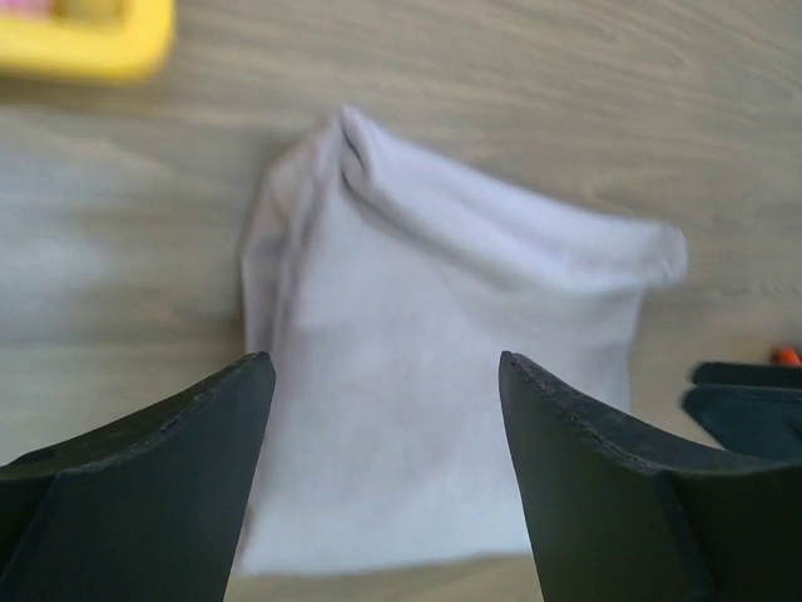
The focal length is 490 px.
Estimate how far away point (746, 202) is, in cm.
40.0
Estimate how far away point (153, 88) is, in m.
0.196
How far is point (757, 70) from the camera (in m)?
0.384
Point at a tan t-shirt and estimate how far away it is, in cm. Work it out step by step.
Pixel: (439, 376)
Edges: (345, 573), (492, 177)
Size in pixels = √((492 − 345)² + (573 − 177)²) = 422 px
Physical size ≈ 21.2 cm
Distance from the camera = focal length × physical size / size in pixels = 490 × 21.2 / 422 = 24.6 cm
